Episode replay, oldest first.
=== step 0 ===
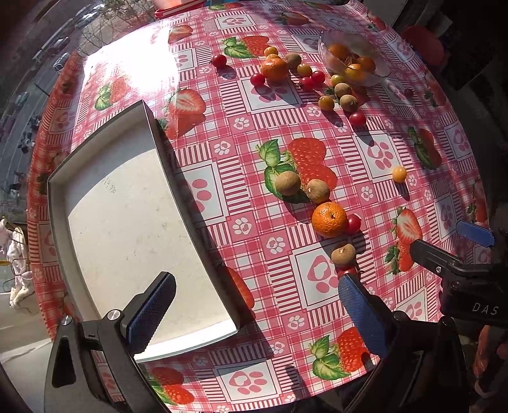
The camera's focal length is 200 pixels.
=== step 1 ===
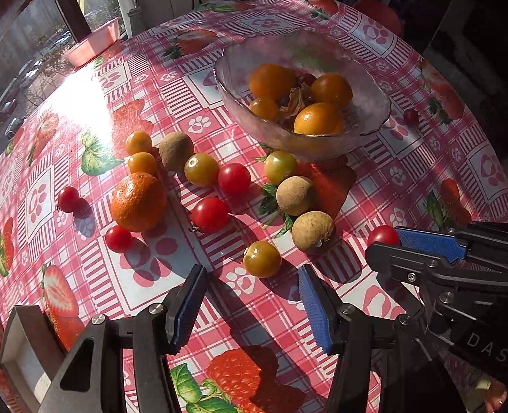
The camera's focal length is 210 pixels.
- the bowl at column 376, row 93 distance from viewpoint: 12.3 cm
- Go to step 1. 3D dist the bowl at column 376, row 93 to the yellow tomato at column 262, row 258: 15.0 cm
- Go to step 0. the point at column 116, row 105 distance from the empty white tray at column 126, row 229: 21.6 cm
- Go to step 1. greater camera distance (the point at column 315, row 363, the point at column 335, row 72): the point at column 335, row 72
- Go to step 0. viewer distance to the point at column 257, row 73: 21.5 cm
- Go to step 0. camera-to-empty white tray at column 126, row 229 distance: 20.1 cm
